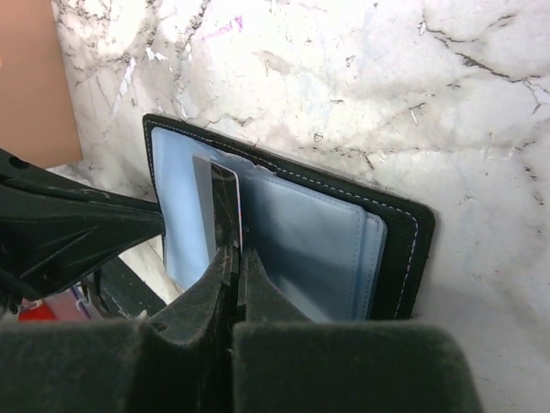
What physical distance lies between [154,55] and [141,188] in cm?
9.1

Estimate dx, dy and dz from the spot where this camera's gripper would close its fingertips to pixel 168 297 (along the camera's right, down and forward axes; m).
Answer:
(-0.064, 0.046, 0.117)

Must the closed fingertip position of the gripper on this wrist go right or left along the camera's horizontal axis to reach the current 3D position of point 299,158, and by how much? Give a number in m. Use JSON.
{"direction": "right", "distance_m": 0.022}

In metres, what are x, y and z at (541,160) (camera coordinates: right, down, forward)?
(0.060, -0.010, 0.087)

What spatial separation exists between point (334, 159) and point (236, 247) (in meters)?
0.057

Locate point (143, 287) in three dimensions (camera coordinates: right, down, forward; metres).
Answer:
(-0.109, 0.067, 0.300)

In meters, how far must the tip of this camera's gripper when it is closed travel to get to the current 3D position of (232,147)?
0.046

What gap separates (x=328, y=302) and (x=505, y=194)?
69 mm

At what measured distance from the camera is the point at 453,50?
0.092 metres

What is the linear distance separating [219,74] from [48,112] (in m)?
0.199

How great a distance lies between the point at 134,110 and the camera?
0.709 ft

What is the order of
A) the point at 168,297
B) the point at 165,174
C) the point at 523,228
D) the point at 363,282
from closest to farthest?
the point at 523,228 < the point at 363,282 < the point at 165,174 < the point at 168,297

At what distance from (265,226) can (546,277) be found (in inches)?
3.59

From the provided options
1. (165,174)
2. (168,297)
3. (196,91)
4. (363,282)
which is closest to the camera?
(363,282)

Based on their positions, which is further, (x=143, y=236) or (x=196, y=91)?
(x=143, y=236)

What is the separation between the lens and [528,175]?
3.51 inches

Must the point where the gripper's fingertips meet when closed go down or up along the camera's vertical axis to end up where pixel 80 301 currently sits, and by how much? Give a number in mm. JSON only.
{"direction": "down", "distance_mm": 104}

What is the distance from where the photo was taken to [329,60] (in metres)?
0.117

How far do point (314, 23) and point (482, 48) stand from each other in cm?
5.0

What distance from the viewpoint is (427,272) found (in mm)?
115

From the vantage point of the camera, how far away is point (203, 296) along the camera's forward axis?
9.2cm

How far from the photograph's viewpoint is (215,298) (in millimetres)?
91

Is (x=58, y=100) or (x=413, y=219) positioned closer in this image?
(x=413, y=219)

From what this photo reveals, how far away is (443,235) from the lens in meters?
0.108

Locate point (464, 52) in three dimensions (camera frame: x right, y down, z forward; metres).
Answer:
(0.045, -0.037, 0.091)

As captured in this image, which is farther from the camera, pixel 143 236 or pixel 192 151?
pixel 143 236

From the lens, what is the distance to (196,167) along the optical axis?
0.559ft
